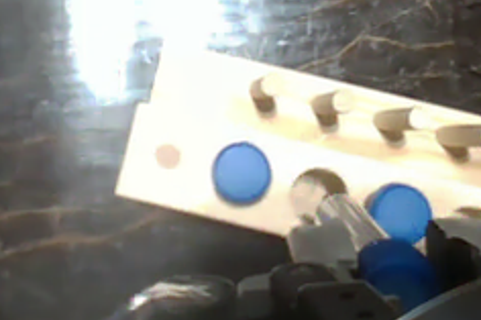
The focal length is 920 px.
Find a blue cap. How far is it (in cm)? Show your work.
Pixel: (241, 168)
Edges: (241, 143), (241, 204)
Span in pixels = 204 − 143 = 61 px
Real span ≈ 2.1 cm
Distance = focal length × real span / span in pixels = 920 × 2.1 / 61 = 31.7 cm
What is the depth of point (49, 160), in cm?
42.0
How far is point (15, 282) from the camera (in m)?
0.415
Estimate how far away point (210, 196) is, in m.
0.338
